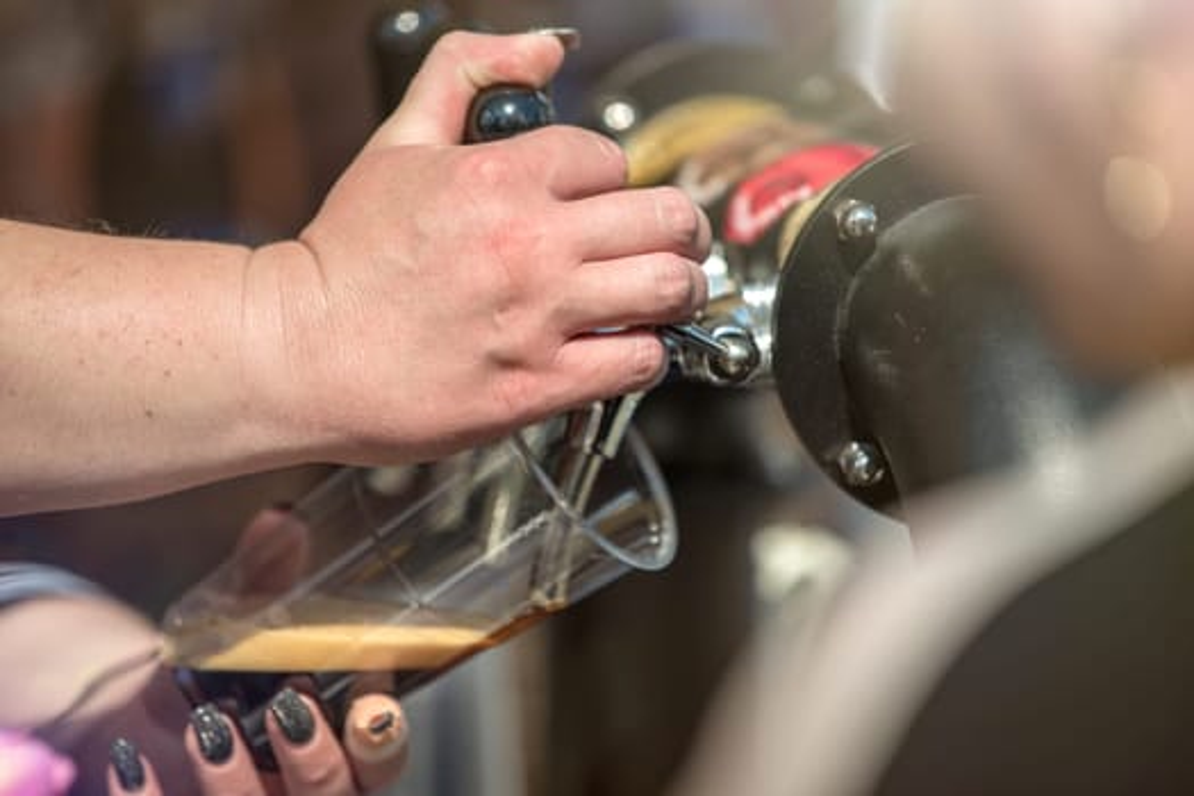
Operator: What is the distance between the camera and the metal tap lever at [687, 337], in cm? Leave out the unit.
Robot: 66.9
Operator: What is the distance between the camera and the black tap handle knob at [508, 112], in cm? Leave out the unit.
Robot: 68.4
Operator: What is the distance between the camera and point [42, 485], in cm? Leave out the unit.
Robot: 66.8
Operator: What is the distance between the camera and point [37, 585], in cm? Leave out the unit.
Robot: 73.2
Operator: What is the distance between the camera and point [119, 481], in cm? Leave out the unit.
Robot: 67.1
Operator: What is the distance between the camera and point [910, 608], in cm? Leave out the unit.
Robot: 64.1
